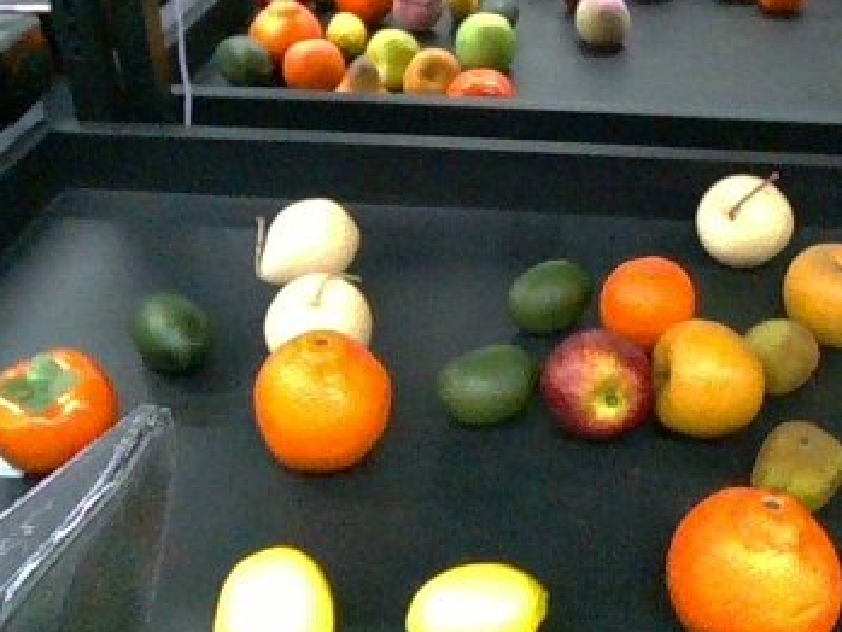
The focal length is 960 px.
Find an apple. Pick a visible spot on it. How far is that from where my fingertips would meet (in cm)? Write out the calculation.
Where the fingertips would meet: at (556, 444), depth ≈ 10.0 cm
Apple: at (599, 384), depth ≈ 70.2 cm
Forward = object depth − fingertip depth = 70.2 − 10.0 = 60.2 cm
Right of the fingertips ≈ 7.9 cm
Down from the fingertips ≈ 9.1 cm
Distance = √(forward² + right² + down²) = √(60.2² + 7.9² + 9.1²) = 61.4 cm
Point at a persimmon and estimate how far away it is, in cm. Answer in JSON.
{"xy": [49, 406], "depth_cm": 67.2}
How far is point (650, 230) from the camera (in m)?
0.989
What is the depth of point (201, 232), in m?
1.004
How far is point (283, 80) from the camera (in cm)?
132.7
